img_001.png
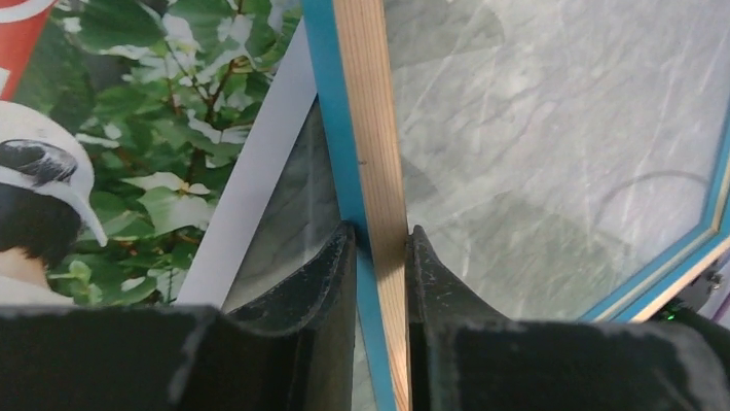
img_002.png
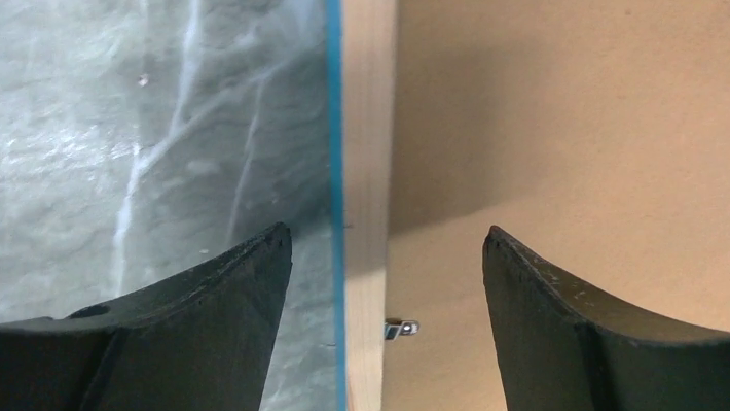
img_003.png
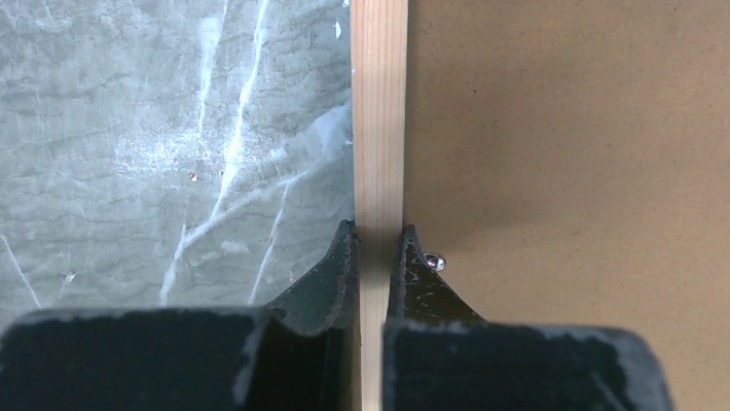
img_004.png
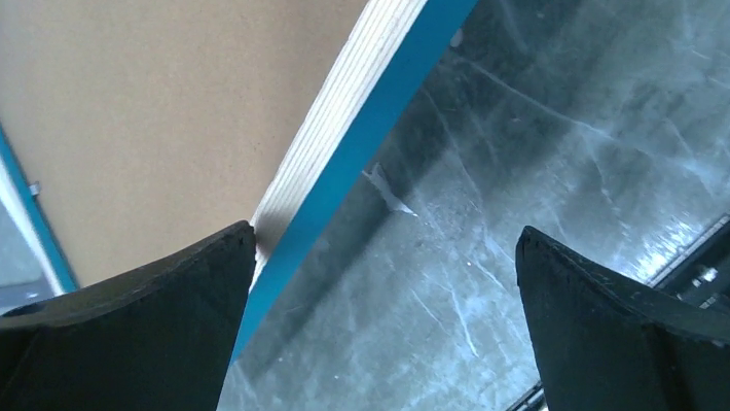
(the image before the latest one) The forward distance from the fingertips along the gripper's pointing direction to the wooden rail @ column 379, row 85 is 2.1 centimetres.
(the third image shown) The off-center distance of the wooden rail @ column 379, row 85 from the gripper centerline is 0.1 centimetres left.
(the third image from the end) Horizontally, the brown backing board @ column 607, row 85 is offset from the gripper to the right.
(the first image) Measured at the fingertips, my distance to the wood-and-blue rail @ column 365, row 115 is 4.3 centimetres.
